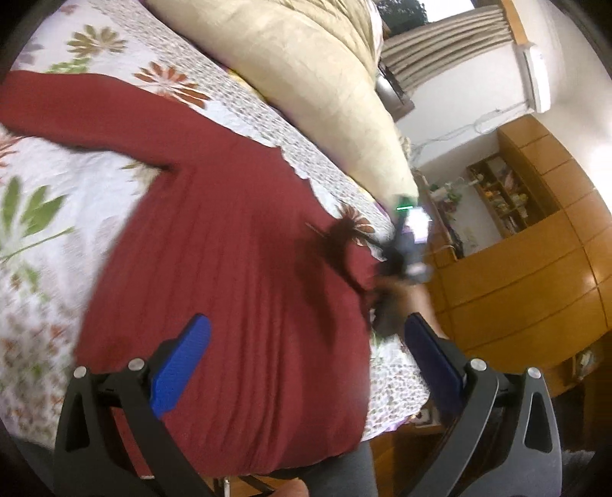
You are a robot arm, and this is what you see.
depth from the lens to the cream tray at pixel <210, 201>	not in the image
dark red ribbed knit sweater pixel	<230, 275>
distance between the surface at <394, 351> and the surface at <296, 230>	40.0 centimetres
